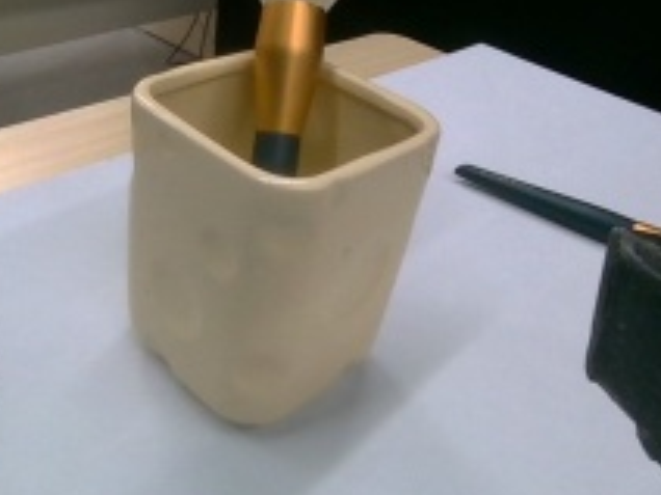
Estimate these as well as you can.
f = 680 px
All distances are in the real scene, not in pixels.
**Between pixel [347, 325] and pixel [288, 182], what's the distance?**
About 78 mm

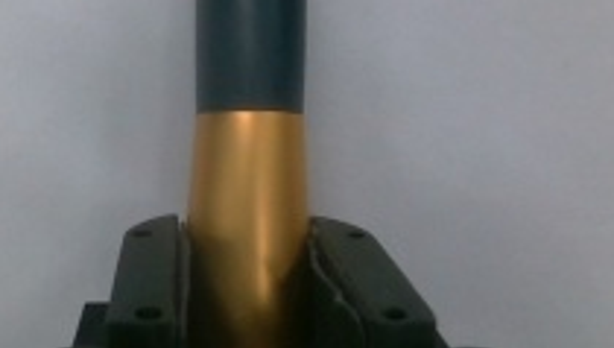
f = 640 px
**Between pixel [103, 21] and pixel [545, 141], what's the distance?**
About 79 mm

